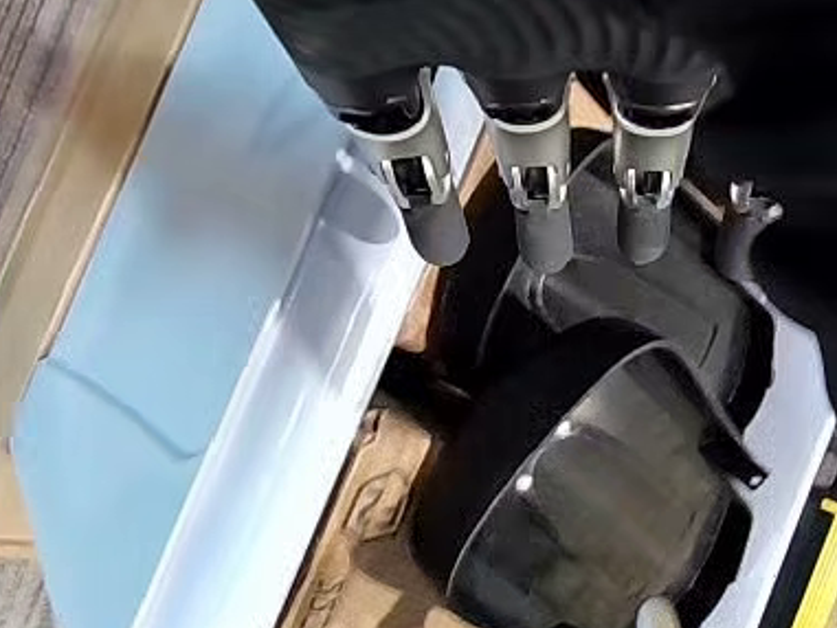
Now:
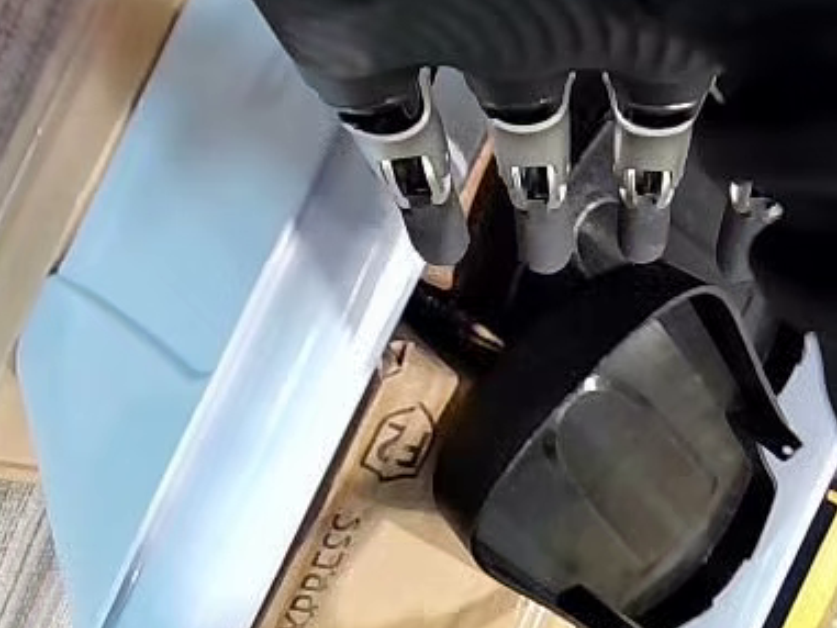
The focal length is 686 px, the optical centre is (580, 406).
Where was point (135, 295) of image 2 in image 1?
[123, 377]
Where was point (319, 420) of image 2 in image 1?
[297, 500]
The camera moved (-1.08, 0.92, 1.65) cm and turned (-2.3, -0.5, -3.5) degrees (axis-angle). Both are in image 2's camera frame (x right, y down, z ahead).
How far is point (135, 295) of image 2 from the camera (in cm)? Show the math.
Same point in image 1: (123, 377)
Lens distortion: small
Corrected for the turn = (123, 377) rotated by (2.3, 0.5, 3.5) degrees = (134, 322)
Parallax in y = 322 − 295 = 27 px
Pixels from centre = 322 − 406 = -84 px
Depth = (focal length × move down − pixels from centre × move ahead) ÷ parallax = (686 × 0.92 − (-84) × 1.65) ÷ 27 = (631.12 − (-138.6)) ÷ 27 = 769.72 ÷ 27 = 28.5 cm
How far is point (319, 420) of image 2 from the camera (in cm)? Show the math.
Same point in image 1: (297, 500)
Lens distortion: small
Corrected for the turn = (297, 500) rotated by (2.3, 0.5, 3.5) degrees = (301, 455)
Parallax in y = 455 − 420 = 35 px
Pixels from centre = 455 − 406 = 49 px
Depth = (focal length × move down − pixels from centre × move ahead) ÷ parallax = (686 × 0.92 − 49 × 1.65) ÷ 35 = (631.12 − 80.85) ÷ 35 = 550.27 ÷ 35 = 15.7 cm
